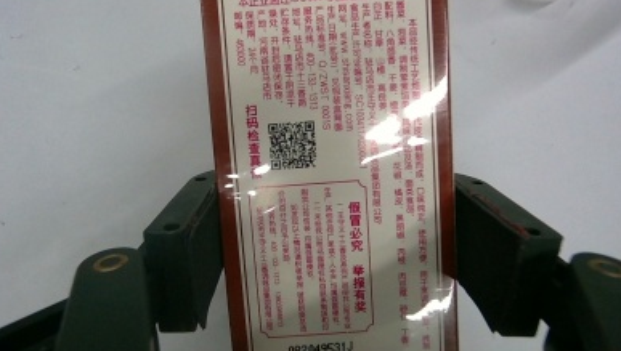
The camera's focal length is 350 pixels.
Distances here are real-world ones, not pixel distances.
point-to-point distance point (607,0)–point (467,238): 193 mm.
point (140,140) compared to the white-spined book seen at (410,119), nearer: Not visible.
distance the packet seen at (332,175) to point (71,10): 169 mm.
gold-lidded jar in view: No.
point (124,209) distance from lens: 141 mm.
